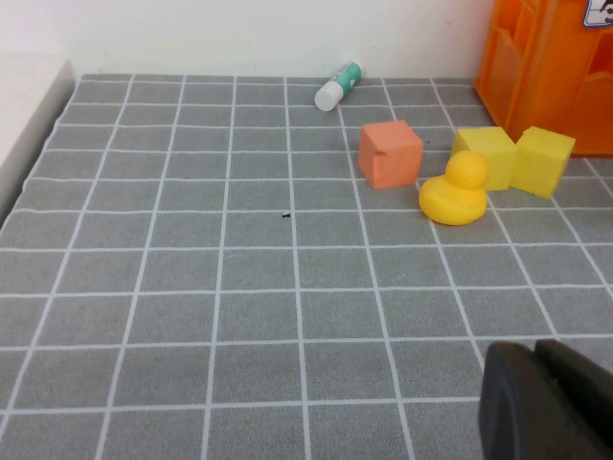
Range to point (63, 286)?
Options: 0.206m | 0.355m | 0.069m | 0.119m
0.355m
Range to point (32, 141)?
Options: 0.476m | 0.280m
0.476m
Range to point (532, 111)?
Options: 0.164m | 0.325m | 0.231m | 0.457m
0.457m
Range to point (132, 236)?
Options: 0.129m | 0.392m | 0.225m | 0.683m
0.392m
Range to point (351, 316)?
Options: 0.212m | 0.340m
0.340m
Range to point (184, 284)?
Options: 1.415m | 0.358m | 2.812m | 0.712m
0.358m
